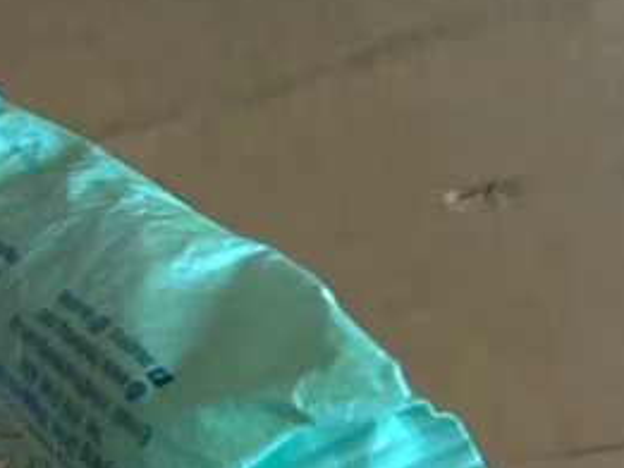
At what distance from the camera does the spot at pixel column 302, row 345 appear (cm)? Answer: 7.6 cm.
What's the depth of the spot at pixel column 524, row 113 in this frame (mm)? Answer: 206 mm.
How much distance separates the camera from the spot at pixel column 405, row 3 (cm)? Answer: 19.5 cm.
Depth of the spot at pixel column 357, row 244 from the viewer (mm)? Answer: 235 mm.
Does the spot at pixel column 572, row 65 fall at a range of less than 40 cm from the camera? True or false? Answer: True.
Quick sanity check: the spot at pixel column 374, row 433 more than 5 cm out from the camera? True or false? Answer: True.
